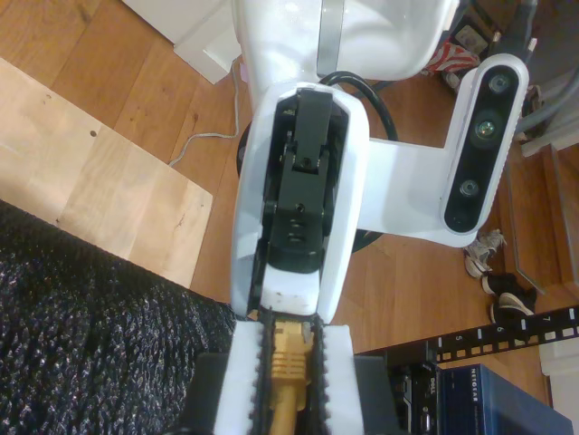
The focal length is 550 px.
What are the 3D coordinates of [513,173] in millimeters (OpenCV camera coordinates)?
(1353, -259, 3454)

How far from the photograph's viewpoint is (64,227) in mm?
608

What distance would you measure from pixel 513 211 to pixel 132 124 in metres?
2.31

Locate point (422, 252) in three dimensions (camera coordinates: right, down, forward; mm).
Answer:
(627, 183, 2727)

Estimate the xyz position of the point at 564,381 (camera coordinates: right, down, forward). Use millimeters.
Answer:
(1489, 917, 3073)

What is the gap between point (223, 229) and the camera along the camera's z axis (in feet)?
6.14

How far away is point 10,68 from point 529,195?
3.34 m

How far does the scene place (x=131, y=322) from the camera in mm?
517

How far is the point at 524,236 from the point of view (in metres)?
3.16

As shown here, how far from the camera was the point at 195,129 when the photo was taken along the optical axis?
1.92 m

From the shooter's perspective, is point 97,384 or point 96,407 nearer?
point 96,407

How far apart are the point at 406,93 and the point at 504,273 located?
1.17 metres

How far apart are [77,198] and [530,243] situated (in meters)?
3.00

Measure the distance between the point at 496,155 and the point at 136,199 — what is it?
0.48 metres

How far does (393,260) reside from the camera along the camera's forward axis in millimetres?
2523

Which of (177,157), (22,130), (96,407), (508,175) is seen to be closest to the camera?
(96,407)

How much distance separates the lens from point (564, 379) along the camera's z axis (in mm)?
3075

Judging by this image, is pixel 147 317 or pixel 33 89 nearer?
pixel 147 317

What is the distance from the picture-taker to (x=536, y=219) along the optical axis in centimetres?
335.5

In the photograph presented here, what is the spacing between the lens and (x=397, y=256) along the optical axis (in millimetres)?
2553

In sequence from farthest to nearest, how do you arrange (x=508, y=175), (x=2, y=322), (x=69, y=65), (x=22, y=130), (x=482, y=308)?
1. (x=508, y=175)
2. (x=482, y=308)
3. (x=69, y=65)
4. (x=22, y=130)
5. (x=2, y=322)

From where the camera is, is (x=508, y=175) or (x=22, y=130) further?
(x=508, y=175)

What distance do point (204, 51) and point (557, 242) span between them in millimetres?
2346
